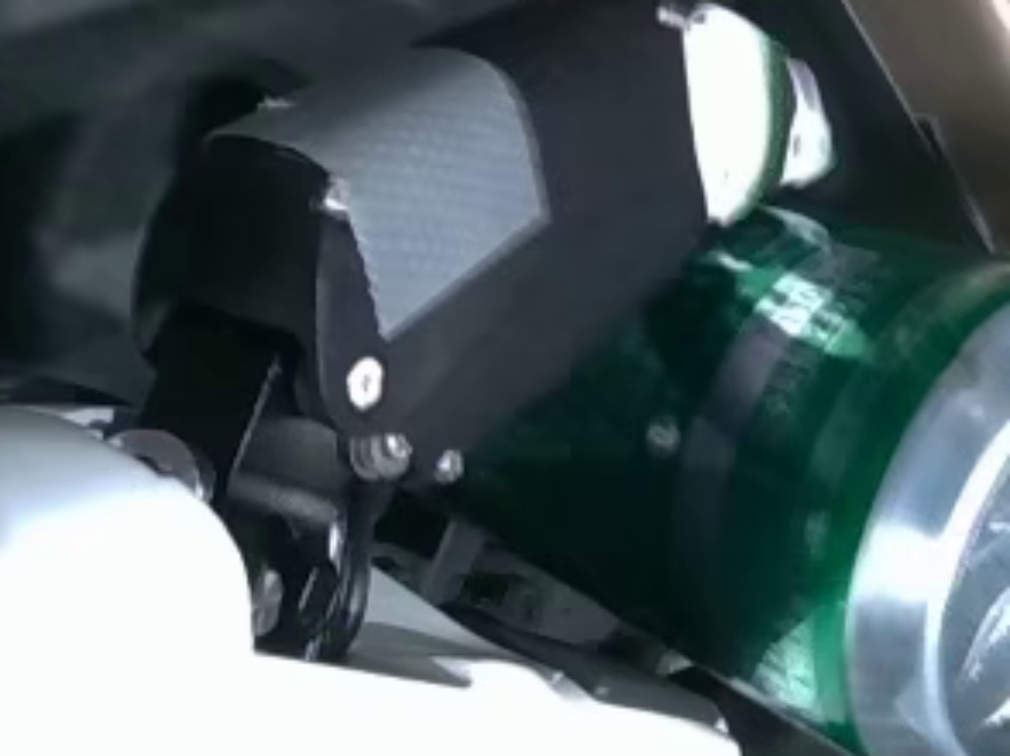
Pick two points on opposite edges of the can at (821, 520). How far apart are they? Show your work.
Real size ≈ 4.7 cm
Edges: (731, 678), (973, 259)
Size in the image = sqrt((973 - 731)^2 + (678 - 259)^2) = 484 px
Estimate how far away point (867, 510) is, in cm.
11.6
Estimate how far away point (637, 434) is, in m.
0.135
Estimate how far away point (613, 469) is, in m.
0.139
